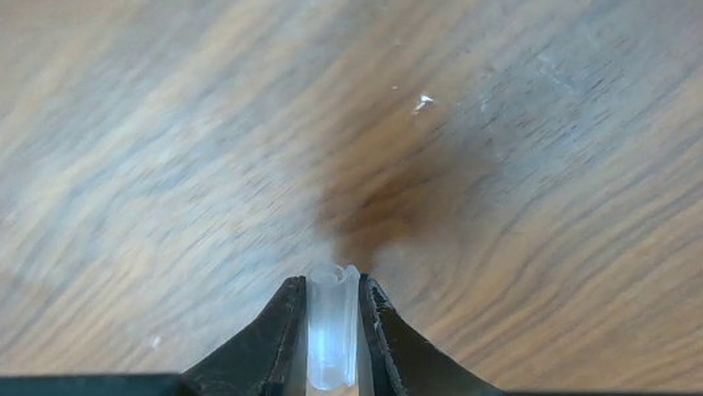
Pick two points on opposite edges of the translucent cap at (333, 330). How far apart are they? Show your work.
Real size ~ 3.8 cm
Edges: (333, 265), (333, 388)
Size in pixels = 388 - 265 = 123 px
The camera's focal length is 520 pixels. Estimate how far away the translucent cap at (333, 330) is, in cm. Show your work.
Depth = focal length * real size / size in pixels = 520 * 3.8 / 123 = 16.1 cm
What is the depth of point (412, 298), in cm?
17.2
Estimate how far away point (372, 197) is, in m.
0.159
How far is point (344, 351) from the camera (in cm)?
15.5
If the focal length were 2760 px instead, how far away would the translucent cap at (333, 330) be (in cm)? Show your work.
Depth = focal length * real size / size in pixels = 2760 * 3.8 / 123 = 85.3 cm
